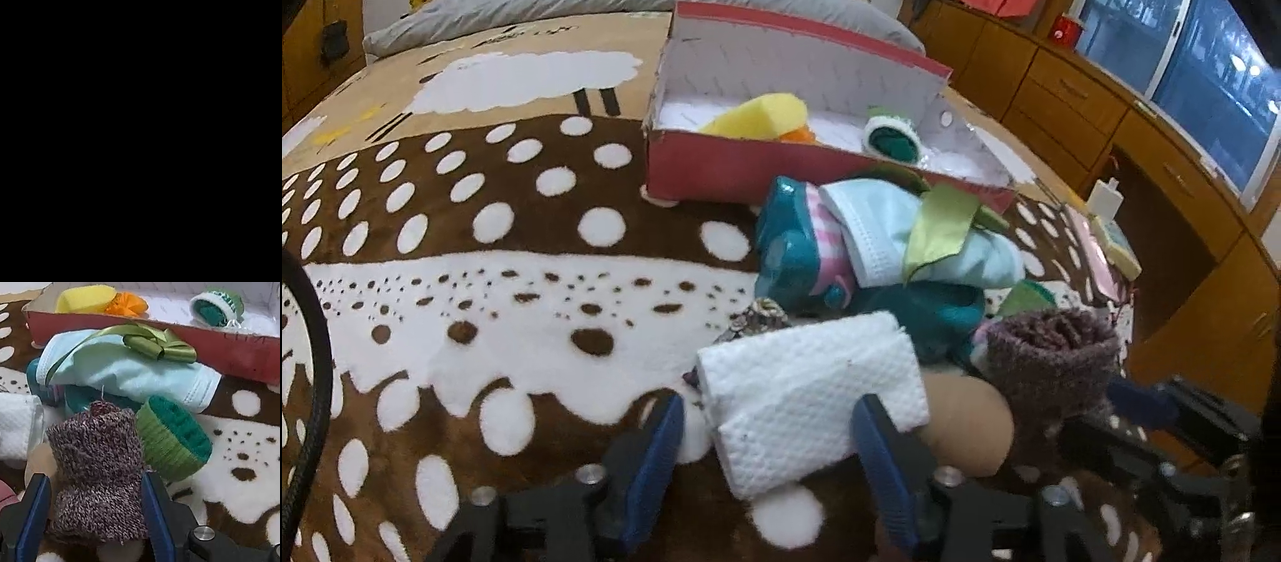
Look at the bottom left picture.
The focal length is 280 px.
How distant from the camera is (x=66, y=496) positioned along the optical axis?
126 mm

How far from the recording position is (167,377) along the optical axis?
17.9 centimetres

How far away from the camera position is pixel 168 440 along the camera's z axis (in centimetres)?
14.6

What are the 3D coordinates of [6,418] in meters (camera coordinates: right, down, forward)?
(-0.090, -0.002, 0.175)

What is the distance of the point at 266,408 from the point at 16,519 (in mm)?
211

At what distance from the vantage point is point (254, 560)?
7.6 centimetres

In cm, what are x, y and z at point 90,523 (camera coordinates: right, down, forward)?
(-2.1, 4.5, 11.9)

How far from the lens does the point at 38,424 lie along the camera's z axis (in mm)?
180

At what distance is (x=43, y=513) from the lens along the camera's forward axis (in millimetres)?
97

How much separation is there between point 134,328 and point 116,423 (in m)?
0.092

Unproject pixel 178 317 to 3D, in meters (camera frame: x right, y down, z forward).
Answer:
(0.049, -0.125, 0.324)

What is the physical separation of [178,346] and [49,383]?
0.094 m

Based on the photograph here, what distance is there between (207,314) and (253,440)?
15.7 centimetres

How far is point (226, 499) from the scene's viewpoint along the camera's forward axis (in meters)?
0.174

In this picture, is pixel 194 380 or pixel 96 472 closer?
pixel 96 472

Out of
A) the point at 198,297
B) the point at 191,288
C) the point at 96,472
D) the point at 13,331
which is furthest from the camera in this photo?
the point at 191,288

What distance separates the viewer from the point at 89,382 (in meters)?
0.179

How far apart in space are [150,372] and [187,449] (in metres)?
0.060

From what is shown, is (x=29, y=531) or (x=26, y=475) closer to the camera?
(x=29, y=531)

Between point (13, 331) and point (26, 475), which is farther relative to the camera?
point (13, 331)

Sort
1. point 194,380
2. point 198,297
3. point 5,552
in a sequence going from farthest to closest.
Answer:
1. point 198,297
2. point 194,380
3. point 5,552

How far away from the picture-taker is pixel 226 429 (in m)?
0.215
